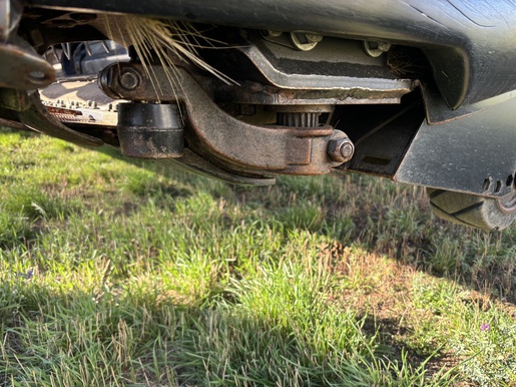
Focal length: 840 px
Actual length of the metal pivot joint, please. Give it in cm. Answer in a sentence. The actual length of the metal pivot joint is close to 23.6 centimeters.
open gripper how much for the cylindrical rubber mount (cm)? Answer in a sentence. The cylindrical rubber mount measures 6.1 centimeters across.
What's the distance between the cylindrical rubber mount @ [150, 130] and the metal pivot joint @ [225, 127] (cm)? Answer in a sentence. Taking depth into account, the cylindrical rubber mount @ [150, 130] and the metal pivot joint @ [225, 127] are 7.2 centimeters apart.
